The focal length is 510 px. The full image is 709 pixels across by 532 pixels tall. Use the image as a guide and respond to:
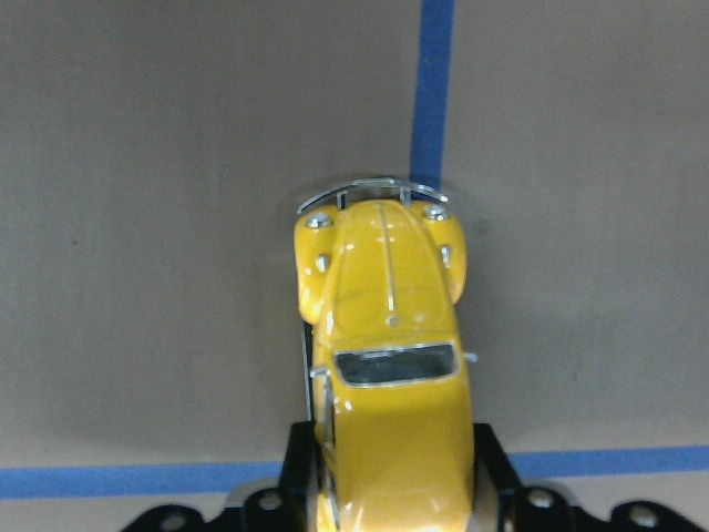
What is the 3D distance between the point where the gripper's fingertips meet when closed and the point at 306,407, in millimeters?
33

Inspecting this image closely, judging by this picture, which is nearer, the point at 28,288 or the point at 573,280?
the point at 28,288

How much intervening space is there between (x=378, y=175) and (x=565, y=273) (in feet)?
0.242

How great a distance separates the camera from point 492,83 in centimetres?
16.3

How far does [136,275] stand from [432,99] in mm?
106

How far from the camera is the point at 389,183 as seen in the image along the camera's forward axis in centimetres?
16.1

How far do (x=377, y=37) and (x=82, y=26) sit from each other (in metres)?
0.084

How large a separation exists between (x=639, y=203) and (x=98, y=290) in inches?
7.09

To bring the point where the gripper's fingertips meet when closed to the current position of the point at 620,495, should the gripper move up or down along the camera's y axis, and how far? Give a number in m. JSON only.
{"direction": "down", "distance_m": 0.029}

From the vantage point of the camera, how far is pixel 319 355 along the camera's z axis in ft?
0.435

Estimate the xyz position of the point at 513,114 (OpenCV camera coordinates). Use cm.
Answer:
(5.0, -4.9, 16.6)

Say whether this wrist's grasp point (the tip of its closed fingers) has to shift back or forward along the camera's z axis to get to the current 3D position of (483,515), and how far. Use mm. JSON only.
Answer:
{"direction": "back", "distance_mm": 26}

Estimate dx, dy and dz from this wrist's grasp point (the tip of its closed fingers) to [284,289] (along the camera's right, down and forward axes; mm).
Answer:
(-36, -51, 3)

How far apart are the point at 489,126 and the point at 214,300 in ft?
0.340

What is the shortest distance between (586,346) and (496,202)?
6.3cm

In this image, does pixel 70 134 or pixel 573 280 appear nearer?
pixel 70 134

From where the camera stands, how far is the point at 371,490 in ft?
0.405

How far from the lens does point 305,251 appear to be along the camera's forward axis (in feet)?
0.457

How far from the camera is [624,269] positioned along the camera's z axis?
0.592 feet

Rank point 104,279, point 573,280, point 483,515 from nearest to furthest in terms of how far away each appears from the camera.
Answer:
point 483,515
point 104,279
point 573,280

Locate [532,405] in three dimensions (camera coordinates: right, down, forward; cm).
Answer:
(6.2, 5.0, 18.3)

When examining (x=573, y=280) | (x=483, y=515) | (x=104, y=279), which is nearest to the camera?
(x=483, y=515)

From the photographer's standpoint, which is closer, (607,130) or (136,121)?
(136,121)

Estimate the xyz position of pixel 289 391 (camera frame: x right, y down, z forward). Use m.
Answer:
(-0.023, 0.042, 0.169)

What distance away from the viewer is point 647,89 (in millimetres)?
171

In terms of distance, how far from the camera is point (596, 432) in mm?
189

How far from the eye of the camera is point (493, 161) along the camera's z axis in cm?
16.7
